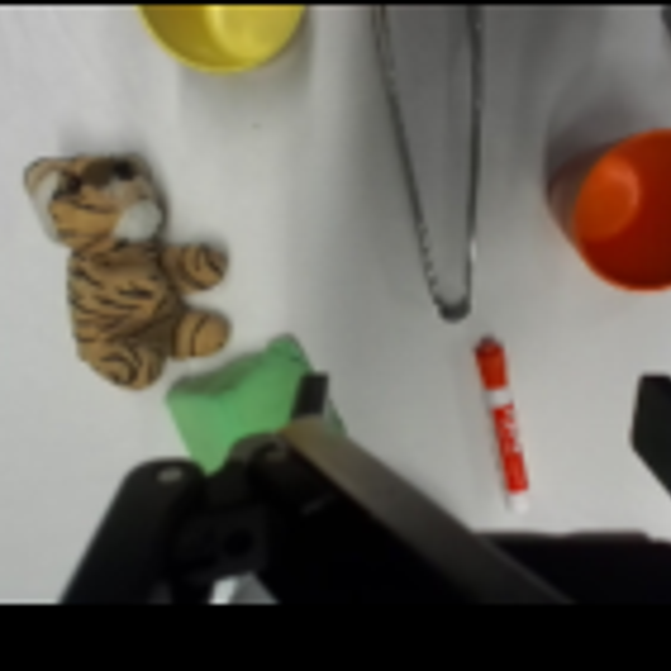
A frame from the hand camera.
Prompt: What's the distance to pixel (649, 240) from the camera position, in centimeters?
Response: Around 32.0 cm

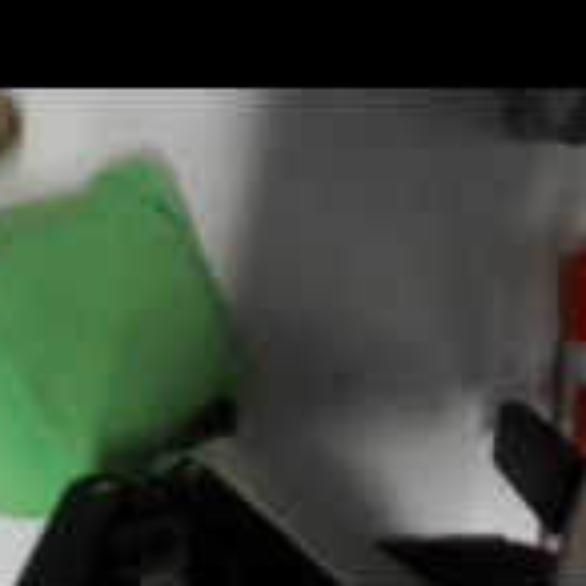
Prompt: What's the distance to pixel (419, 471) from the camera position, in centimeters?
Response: Around 17.1 cm

